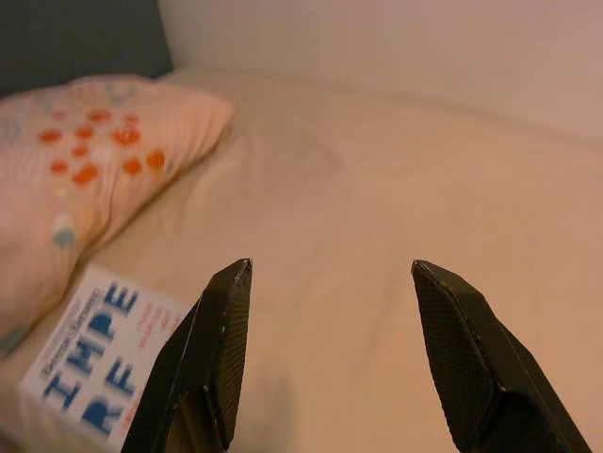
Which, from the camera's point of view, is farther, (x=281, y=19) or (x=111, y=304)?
(x=281, y=19)

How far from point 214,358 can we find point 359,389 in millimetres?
344

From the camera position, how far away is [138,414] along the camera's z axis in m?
0.064

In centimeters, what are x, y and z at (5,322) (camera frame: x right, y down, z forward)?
(-33.7, 11.3, 43.1)

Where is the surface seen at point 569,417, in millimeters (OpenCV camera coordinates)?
(44, 32, 63)

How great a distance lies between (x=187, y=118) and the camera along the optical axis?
672 millimetres

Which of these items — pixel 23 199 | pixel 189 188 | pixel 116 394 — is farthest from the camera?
pixel 189 188

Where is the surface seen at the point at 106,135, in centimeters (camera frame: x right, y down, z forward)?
(-29.0, -12.9, 56.4)

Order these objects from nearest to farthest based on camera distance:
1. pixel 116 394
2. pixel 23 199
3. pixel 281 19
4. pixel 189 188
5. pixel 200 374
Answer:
1. pixel 200 374
2. pixel 116 394
3. pixel 23 199
4. pixel 189 188
5. pixel 281 19

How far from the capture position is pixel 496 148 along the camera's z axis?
0.764 meters

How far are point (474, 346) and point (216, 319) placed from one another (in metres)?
0.052

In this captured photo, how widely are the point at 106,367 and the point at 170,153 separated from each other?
355mm

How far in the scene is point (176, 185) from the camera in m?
0.661

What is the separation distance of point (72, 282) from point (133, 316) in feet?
0.542

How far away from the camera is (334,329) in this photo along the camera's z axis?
0.428 m

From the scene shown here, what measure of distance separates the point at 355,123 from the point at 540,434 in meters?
0.769

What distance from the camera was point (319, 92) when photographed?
2.914 feet

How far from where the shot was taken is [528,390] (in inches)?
2.59

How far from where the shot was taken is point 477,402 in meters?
0.072

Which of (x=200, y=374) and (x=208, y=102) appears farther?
(x=208, y=102)

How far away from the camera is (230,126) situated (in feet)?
2.562

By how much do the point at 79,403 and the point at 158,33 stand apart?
2.857ft

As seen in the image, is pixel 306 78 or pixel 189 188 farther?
pixel 306 78
